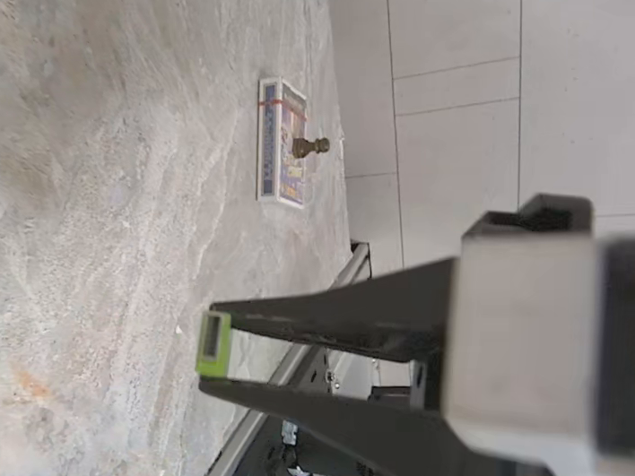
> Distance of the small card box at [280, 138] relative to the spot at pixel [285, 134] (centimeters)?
Around 1.2 centimeters
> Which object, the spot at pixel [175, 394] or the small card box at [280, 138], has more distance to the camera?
The small card box at [280, 138]
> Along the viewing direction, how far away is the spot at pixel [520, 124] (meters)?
Around 0.722 meters
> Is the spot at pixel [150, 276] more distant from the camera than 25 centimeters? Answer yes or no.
Yes
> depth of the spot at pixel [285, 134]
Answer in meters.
Around 0.500 meters
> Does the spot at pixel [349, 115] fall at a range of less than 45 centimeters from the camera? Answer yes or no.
No
